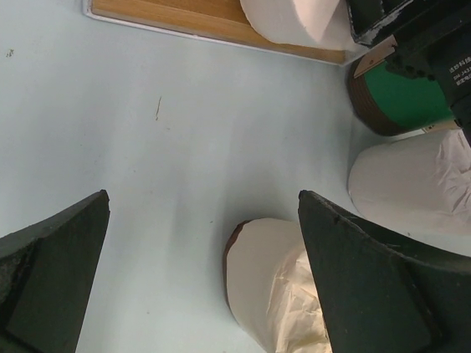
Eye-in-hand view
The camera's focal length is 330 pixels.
How far must I push the gripper forward so the fingertips line up with the cream-white paper-wrapped roll at pixel column 410, row 182?
(a) 2.8 cm
(b) 9.3 cm
(c) 17.0 cm
(d) 5.1 cm

(b) 9.3 cm

side-to-side offset of the cream-white paper towel roll at pixel column 291, row 3 from fingertips
(a) left: 7.3 cm
(b) right: 7.3 cm

(b) right: 7.3 cm

What lateral offset separates the cream-white paper-wrapped roll at pixel column 410, row 182 from the gripper's fingertips?
(a) right: 19.5 cm
(b) left: 19.5 cm

(a) right: 19.5 cm

How far ahead, along the approach direction, is the cream-white paper towel roll at pixel column 291, row 3 from the gripper fingers?
(a) 4.1 cm
(b) 8.8 cm
(c) 18.7 cm

(c) 18.7 cm

